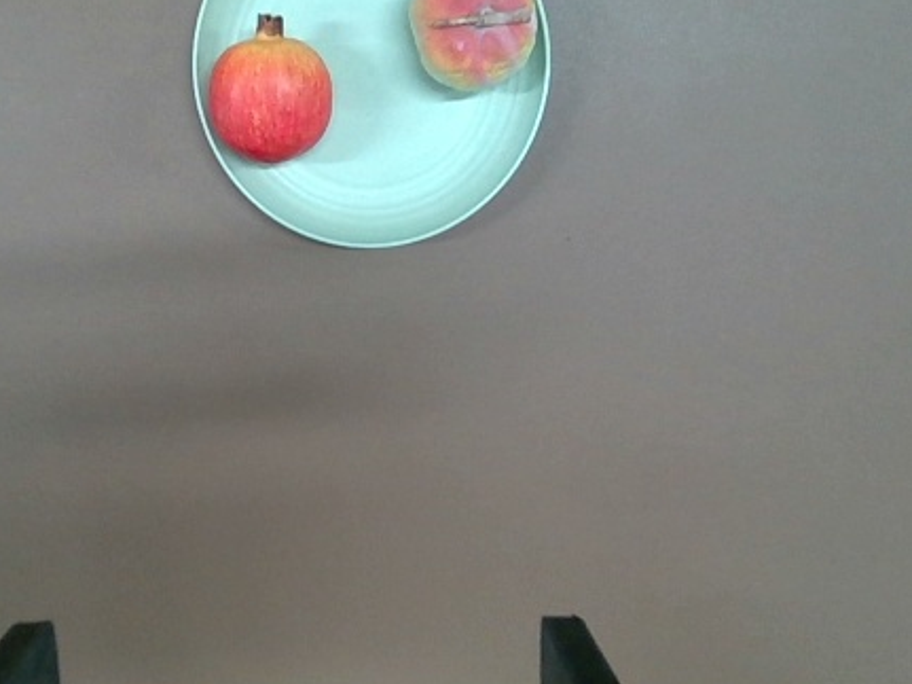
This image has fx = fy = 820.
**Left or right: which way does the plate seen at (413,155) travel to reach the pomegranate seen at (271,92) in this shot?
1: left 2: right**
1

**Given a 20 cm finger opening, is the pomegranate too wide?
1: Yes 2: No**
2

